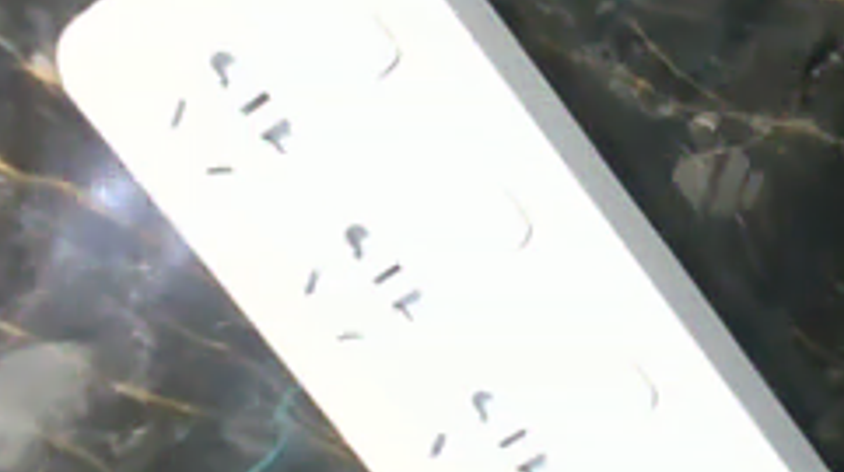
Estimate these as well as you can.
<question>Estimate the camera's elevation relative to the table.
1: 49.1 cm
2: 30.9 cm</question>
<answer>2</answer>
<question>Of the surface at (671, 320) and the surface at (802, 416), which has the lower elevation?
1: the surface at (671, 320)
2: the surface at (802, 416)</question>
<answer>2</answer>
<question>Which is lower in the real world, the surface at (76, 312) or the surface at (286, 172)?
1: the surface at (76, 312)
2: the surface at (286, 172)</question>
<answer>1</answer>
